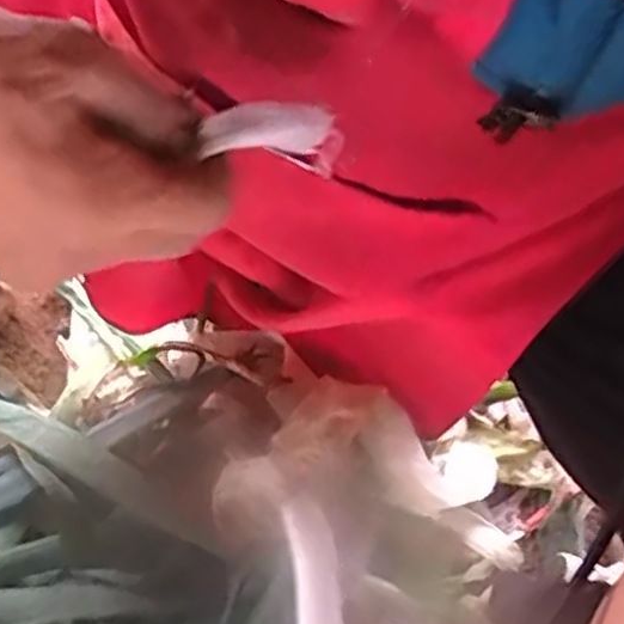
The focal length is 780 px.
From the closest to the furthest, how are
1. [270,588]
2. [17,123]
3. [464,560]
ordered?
[17,123], [270,588], [464,560]

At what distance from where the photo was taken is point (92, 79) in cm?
25.1

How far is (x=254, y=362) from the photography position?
0.714 metres

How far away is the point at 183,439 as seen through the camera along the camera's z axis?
2.215 feet

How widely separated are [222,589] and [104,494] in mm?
128

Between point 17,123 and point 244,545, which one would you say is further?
point 244,545

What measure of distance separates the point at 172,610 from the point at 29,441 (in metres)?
0.198

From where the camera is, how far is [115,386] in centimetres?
71.0

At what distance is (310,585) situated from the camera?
0.347 metres

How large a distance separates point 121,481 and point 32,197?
1.452 feet

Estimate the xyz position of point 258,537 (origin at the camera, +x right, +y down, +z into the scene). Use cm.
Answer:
(-4.3, 18.2, 62.2)

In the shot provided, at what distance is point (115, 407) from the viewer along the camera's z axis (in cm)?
69.1

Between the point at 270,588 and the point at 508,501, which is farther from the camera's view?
the point at 508,501

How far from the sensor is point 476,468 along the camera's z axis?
0.706m

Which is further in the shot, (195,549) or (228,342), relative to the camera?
(228,342)

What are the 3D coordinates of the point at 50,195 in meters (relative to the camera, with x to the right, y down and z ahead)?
(-0.084, -0.037, 0.250)

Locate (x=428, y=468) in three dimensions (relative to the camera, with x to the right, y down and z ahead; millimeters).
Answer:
(104, 141, 707)

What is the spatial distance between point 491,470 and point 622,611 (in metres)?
0.448

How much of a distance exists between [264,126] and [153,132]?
41mm

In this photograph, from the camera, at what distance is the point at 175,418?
0.683 meters

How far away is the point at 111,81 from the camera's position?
255mm

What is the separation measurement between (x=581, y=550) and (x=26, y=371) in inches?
21.89

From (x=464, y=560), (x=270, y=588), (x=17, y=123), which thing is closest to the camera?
(x=17, y=123)
